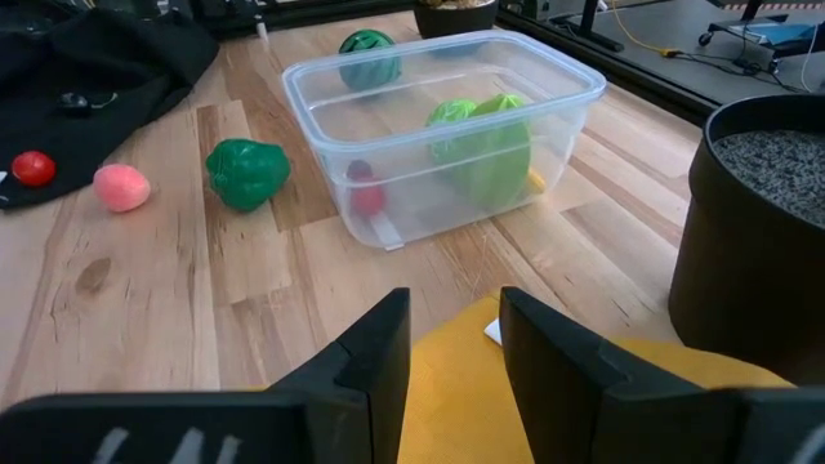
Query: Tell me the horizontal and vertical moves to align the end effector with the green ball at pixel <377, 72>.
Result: Left by 0.040 m; up by 0.058 m
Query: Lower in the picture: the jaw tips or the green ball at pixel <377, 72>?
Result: The jaw tips
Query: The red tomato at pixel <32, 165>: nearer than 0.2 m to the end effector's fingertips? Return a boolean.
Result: False
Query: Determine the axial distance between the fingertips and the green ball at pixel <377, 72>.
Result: 0.222 m
